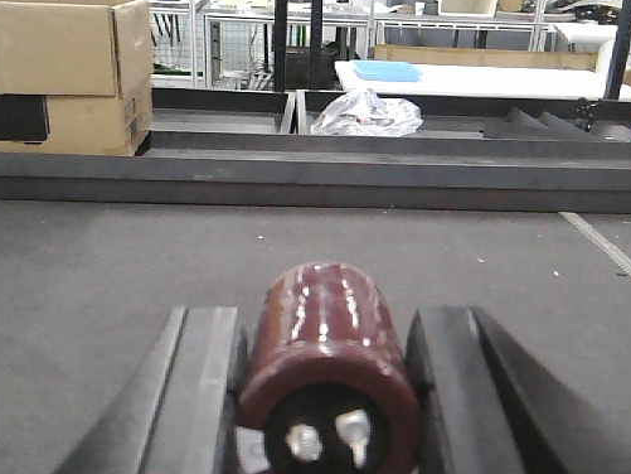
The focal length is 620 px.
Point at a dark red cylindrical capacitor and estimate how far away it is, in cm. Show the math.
Position in the image: (326, 353)
Edges: (243, 383), (411, 383)
Size in the image = 411 - 243 = 168 px
Real size ~ 2.5 cm
Distance = focal length * real size / size in the image = 620 * 2.5 / 168 = 9.2 cm
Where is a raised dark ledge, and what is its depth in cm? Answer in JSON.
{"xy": [326, 172], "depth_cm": 94.4}
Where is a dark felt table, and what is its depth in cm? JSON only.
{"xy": [74, 291], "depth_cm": 71.6}
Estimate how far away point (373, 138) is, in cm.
119.3
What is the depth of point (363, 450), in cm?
9.3
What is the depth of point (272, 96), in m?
1.725
